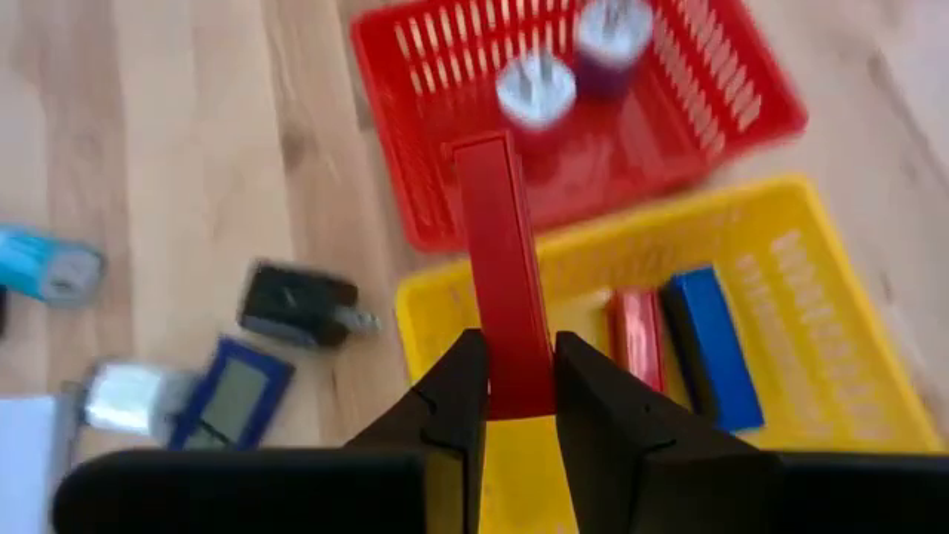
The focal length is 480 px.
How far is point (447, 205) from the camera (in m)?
0.23
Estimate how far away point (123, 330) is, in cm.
23.8
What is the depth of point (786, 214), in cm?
17.5
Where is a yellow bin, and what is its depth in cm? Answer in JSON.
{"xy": [786, 341], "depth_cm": 19.0}
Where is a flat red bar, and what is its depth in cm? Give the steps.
Position in the image: (503, 252)
Edges: (486, 135), (525, 417)
Span in the image = sqrt((525 - 486)^2 + (417 - 135)^2) = 285 px
True span: about 5.8 cm
Distance = focal length * true span / span in the image = 480 * 5.8 / 285 = 9.8 cm
